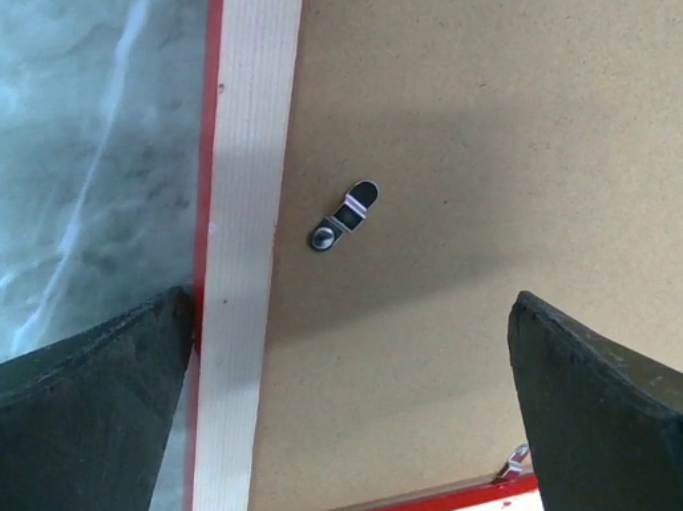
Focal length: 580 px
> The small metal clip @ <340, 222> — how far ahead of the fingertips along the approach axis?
2.1 centimeters
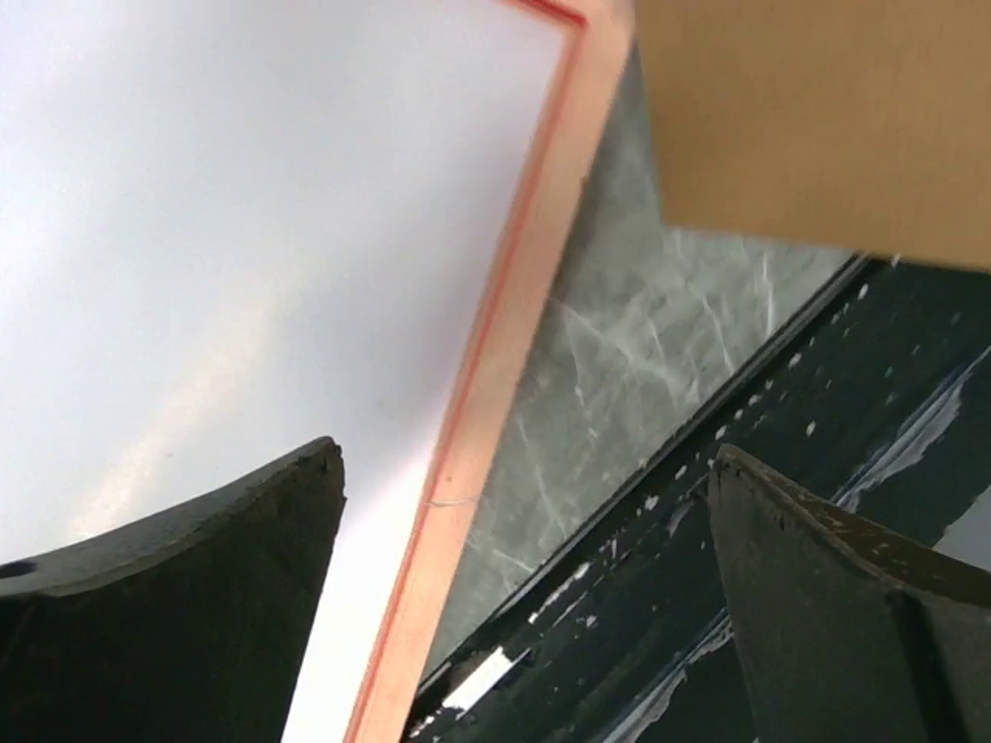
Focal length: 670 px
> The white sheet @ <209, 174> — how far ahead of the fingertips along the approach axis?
9.7 centimeters
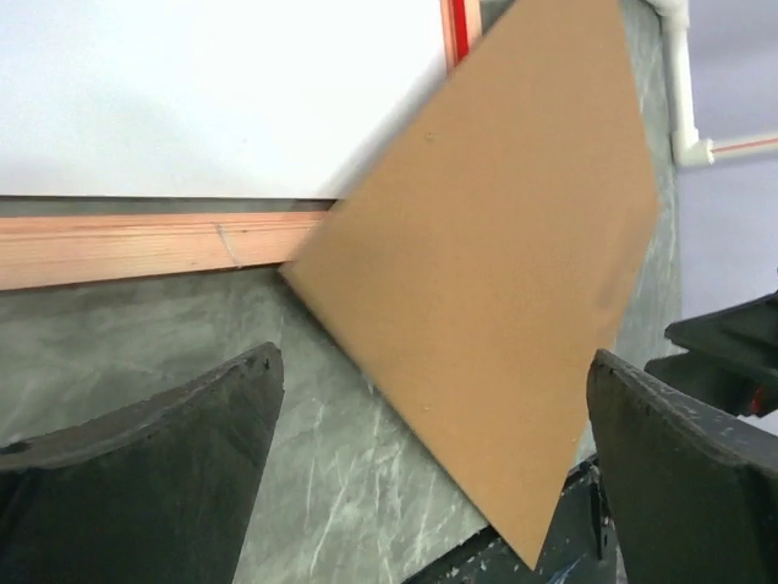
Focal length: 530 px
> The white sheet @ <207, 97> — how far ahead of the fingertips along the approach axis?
9.7 centimeters
